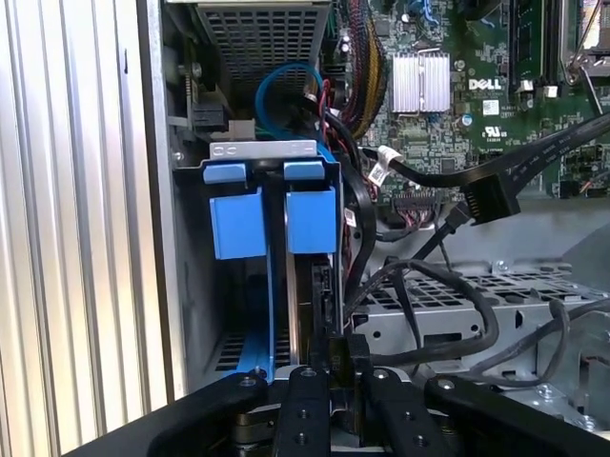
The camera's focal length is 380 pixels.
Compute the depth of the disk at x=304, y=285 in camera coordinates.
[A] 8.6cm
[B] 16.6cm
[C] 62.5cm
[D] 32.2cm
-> [B]
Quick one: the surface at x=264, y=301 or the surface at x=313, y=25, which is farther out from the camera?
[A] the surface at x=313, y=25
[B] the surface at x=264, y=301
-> [B]
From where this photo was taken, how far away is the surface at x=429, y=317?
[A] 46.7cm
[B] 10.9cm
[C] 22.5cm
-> [C]
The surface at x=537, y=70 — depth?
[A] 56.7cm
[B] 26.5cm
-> [B]
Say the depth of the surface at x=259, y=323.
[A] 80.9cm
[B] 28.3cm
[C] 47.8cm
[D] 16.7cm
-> [B]
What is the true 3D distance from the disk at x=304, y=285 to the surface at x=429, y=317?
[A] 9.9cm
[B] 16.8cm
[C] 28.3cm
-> [A]
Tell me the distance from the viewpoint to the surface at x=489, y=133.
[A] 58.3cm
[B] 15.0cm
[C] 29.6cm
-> [C]
